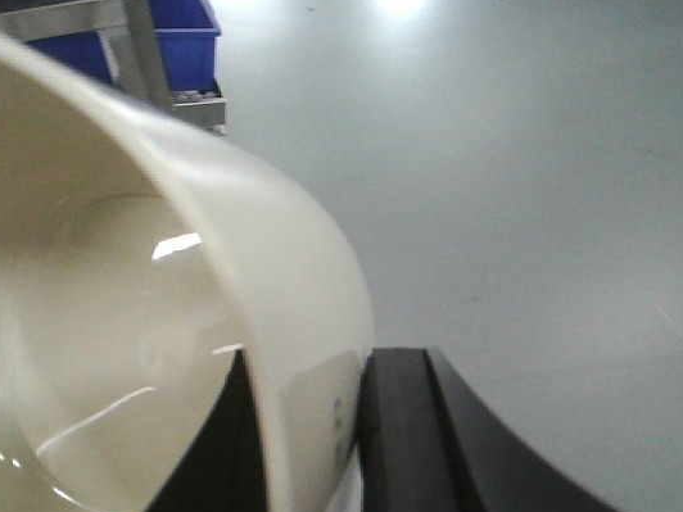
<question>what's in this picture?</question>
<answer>A glossy cream-colored, hollow rounded object is close to the camera next to dark gripper parts, with a smooth grey floor behind it.</answer>
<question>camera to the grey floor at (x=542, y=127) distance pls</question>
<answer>179.4 cm</answer>
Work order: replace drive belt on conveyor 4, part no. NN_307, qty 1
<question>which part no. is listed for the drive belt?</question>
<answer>NN_307</answer>
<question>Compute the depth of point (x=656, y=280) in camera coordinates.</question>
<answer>140.4 cm</answer>
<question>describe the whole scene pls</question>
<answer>A shiny off-white object with a curved rim and hollow inside fills the left side, with black gripper parts at the bottom. Behind it is a smooth grey floor reflecting a bright light. Blue plastic containers and a metal frame sit in the upper left corner.</answer>
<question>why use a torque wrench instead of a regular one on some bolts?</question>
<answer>It lets you tighten the bolt to a set torque so it's neither too loose nor overtightened.</answer>
